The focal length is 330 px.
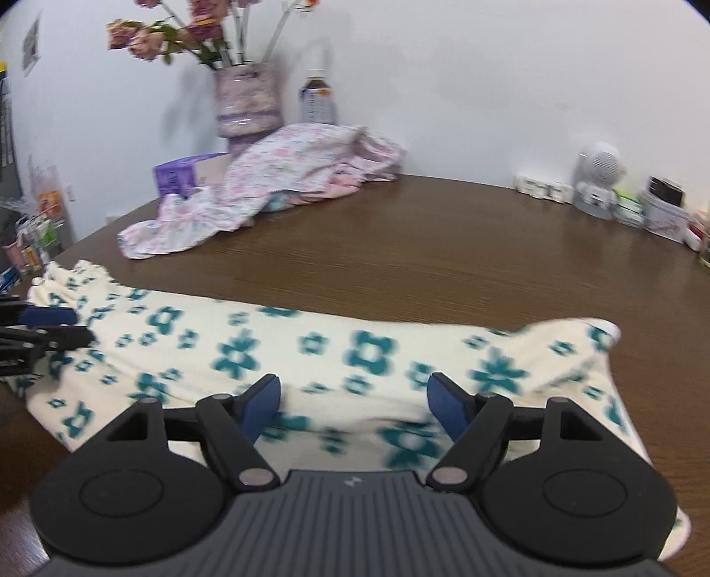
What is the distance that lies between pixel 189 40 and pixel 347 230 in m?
0.528

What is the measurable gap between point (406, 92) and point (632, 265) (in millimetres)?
479

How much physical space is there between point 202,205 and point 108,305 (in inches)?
7.66

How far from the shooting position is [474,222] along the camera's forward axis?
1.287ft

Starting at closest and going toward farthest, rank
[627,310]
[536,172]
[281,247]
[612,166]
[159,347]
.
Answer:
1. [159,347]
2. [627,310]
3. [281,247]
4. [612,166]
5. [536,172]

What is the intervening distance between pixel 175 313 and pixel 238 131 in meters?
0.484

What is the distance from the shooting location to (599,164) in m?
0.404

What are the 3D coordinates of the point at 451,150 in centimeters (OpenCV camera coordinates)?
(18.1, -28.1, 55.9)

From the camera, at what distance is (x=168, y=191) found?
530 millimetres

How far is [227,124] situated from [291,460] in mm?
627

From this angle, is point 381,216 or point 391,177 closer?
point 381,216

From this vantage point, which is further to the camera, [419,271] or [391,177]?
[391,177]

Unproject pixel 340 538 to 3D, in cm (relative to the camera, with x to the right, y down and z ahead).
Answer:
(-0.2, 3.7, 4.2)

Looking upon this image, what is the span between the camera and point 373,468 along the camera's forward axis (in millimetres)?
130

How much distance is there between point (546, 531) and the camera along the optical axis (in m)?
0.038

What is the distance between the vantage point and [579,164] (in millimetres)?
472

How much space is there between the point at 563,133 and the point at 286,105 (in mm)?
559

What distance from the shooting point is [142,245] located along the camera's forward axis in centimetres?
34.4

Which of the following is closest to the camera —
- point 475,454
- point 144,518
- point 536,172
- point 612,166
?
point 144,518

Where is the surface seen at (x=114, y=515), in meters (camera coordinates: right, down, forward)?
(-0.041, 0.037, 0.037)

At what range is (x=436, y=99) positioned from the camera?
51.5cm

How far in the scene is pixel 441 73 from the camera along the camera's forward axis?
1.586 feet

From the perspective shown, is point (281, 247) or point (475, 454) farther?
point (281, 247)
